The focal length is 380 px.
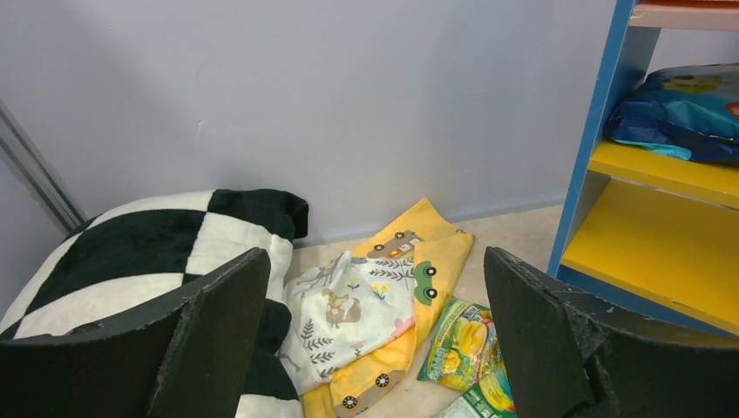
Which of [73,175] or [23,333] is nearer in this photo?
[23,333]

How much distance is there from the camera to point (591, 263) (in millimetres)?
430

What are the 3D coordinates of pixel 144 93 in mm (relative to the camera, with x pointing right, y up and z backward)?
(-341, 170, -551)

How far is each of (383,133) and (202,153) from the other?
0.304 m

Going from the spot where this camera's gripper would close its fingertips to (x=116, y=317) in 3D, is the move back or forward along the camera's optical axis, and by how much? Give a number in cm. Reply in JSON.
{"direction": "back", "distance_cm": 6.8}

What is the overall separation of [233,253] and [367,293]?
0.690 feet

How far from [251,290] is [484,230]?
631 millimetres

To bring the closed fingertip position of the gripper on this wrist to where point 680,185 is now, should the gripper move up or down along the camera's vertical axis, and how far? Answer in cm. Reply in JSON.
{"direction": "up", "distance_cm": 4.0}

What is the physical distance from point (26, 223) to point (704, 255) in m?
0.909

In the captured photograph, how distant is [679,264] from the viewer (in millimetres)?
418

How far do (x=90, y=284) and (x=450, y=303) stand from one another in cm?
43.9

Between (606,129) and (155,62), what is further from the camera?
(155,62)

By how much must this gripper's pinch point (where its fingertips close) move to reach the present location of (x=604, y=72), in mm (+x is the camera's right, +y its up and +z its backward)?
(194, 135, -167)

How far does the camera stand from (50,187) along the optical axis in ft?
1.930

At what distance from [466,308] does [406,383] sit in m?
0.132

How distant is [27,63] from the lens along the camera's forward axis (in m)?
0.506

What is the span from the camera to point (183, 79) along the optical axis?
1.800 feet

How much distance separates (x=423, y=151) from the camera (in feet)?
2.231

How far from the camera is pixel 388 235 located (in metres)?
0.716

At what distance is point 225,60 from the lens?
543mm

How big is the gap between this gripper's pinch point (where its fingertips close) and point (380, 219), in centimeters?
60.3

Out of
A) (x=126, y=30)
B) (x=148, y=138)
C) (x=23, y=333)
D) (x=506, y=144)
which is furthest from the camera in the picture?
(x=506, y=144)

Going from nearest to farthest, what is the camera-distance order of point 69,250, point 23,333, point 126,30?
point 23,333 < point 69,250 < point 126,30

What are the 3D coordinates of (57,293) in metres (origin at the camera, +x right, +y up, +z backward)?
(-0.332, -0.089, -0.388)

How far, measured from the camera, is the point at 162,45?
519mm

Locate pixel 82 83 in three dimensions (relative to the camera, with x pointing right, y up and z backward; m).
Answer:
(-0.417, 0.179, -0.529)

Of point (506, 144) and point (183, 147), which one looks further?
point (506, 144)
